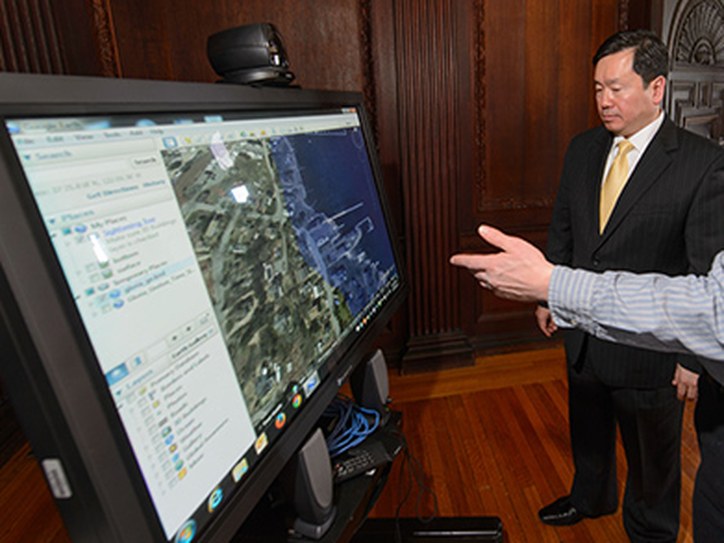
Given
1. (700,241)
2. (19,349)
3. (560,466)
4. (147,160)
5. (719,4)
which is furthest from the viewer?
(719,4)

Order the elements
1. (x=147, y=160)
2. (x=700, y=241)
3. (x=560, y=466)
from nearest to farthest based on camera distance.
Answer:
1. (x=147, y=160)
2. (x=700, y=241)
3. (x=560, y=466)

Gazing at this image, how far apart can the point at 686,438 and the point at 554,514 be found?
856 mm

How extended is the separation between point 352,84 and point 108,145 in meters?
2.35

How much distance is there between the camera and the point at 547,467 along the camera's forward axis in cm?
212

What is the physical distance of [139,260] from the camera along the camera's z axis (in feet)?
2.02

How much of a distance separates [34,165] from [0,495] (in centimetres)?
244

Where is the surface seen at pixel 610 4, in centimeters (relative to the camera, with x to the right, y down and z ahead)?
(150, -161, 269)

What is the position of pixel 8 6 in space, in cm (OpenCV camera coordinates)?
(-161, -123, 245)

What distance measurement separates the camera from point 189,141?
0.72m

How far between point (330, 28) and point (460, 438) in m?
2.24

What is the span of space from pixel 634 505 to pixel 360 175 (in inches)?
54.6

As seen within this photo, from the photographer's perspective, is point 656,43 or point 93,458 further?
point 656,43

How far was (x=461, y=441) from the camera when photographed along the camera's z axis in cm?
235

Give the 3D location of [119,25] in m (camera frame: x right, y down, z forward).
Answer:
(-1.22, -1.27, 2.65)

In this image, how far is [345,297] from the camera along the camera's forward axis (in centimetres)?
112

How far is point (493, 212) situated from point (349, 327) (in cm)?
211

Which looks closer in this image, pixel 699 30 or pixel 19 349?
pixel 19 349

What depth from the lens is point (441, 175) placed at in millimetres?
2839

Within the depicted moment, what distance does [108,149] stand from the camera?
599 mm

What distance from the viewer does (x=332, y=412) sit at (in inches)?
50.3

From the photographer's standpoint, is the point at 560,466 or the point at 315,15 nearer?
the point at 560,466

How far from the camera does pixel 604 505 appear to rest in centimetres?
180
